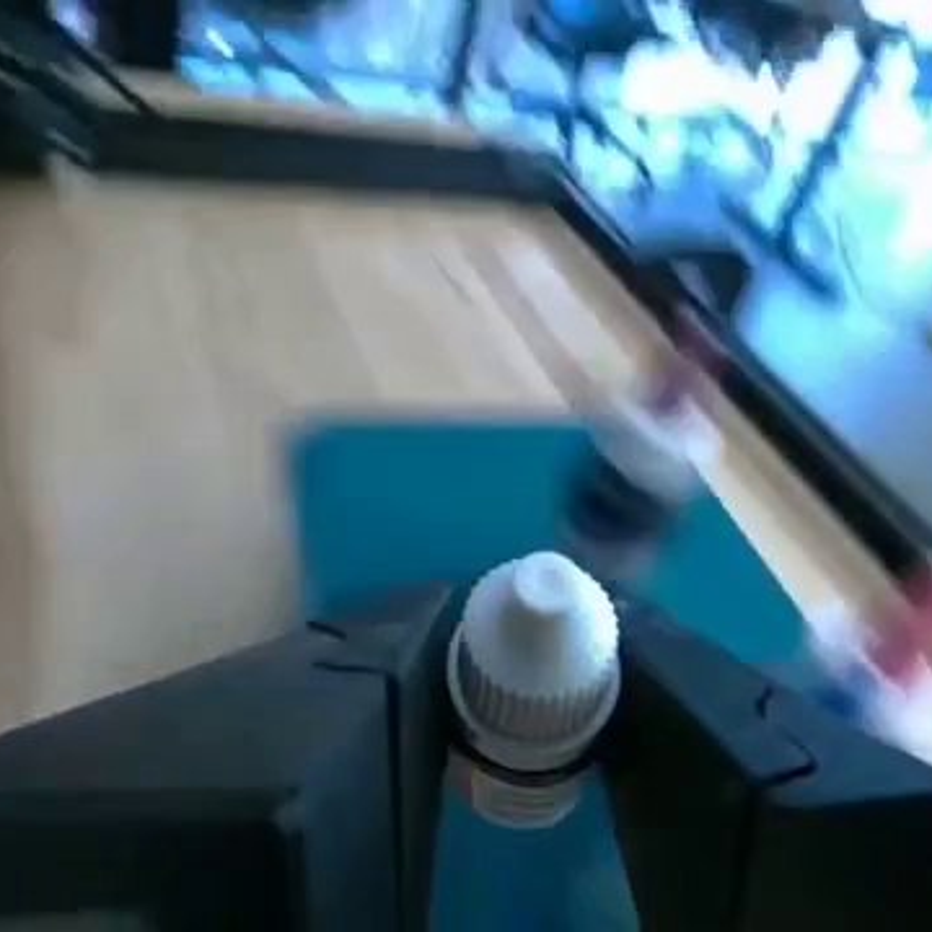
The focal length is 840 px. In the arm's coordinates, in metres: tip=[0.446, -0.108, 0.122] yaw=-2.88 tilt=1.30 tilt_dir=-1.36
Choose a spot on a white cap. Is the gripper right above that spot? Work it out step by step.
White cap: at (534, 622)
Going straight down, the gripper lands: below the image
Offset right in the image ≈ -0.006 m
Offset up in the image ≈ -0.023 m, ignoring height (the point only appears above the landing spot because of the viewpoint)
Image right, in the arm's axes = (cos(yaw), sin(yaw)) = (cos(-2.88), sin(-2.88)) = (-0.966, -0.259)
Image up, in the arm's axes = (-sin(yaw), cos(yaw)) = (0.259, -0.966)
Move = offset right × image right + offset up × image up = -0.006 × (-0.966, -0.259) + (-0.023) × (0.259, -0.966) = (0.000, 0.024) m
Target = tip + move = (0.446, -0.108) + (0.000, 0.024) = (0.446, -0.084) m
Distance to move = √(0.000² + 0.024²) = 0.024 m
Lined up (within 0.02 m)? 0.024 ≥ 0.02, so no
